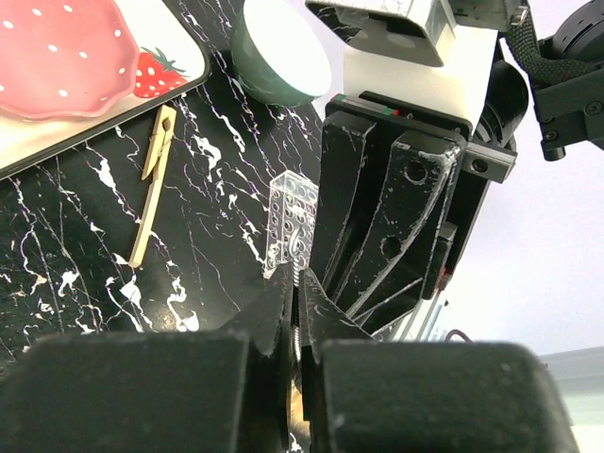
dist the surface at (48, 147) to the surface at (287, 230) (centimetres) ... 26.4
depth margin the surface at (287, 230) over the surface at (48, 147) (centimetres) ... 17.9
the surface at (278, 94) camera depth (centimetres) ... 48.1
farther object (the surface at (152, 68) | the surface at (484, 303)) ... surface at (484, 303)
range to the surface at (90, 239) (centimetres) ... 30.2
